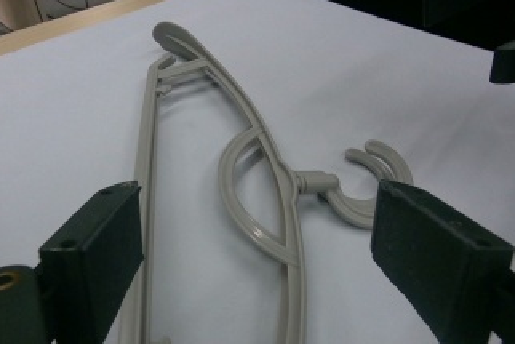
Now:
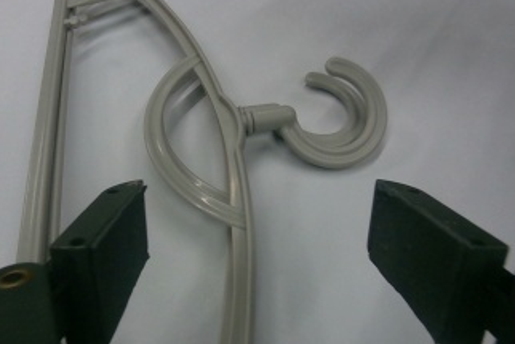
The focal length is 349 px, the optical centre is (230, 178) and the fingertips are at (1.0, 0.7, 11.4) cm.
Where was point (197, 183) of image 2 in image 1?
[254, 224]
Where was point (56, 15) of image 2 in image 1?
[150, 83]
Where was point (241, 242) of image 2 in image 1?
[295, 277]
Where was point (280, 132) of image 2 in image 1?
[326, 194]
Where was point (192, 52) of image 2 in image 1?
[257, 123]
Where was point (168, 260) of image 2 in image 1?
[230, 288]
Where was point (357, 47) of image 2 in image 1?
[390, 132]
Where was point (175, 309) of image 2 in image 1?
[235, 328]
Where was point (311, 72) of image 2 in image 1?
[350, 148]
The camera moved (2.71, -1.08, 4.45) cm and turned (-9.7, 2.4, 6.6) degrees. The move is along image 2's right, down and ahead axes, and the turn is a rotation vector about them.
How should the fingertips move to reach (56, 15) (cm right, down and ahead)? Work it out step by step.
Match in image 1: (150, 83)
Lens distortion: small
With the camera's turn undone = (150, 83) rotated by (9.7, -2.4, -6.6) degrees = (114, 26)
Shift in x = 114 - 56 = 58 px
Pixels from centre = 114 - 230 = -116 px
Depth = (focal length · move right - pixels from centre · move ahead) / shift = (349 · 2.71 - (-116) · 4.45) / 58 = (945.79 - (-516.2)) / 58 = 1461.99 / 58 = 25.2 cm
Right of the camera ≈ -12.7 cm
Down from the camera ≈ -11.9 cm
From the fingertips = (right, down, depth) - fingertips = (-12.7, -11.9, 25.2) - (1.0, 0.7, 11.4) = (-13.7, -12.6, 13.8) cm
Between the fingers? no
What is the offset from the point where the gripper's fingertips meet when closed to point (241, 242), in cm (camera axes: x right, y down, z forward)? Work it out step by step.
Match in image 1: (295, 277)
Lens distortion: small
With the camera's turn undone = (295, 277) rotated by (9.7, -2.4, -6.6) degrees = (285, 208)
Shift in x = 285 - 241 = 44 px
Pixels from centre = 285 - 230 = 55 px
Depth = (focal length · move right - pixels from centre · move ahead) / shift = (349 · 2.71 - 55 · 4.45) / 44 = (945.79 - 244.75) / 44 = 701.04 / 44 = 15.9 cm
Right of the camera = (x - centre x) · depth / focal length = (241 - 230) · 15.9 / 349 = 0.5 cm
Down from the camera = (y - centre y) · depth / focal length = (242 - 178) · 15.9 / 349 = 2.9 cm
From the fingertips = (right, down, depth) - fingertips = (0.5, 2.9, 15.9) - (1.0, 0.7, 11.4) = (-0.5, 2.2, 4.5) cm
Between the fingers? no
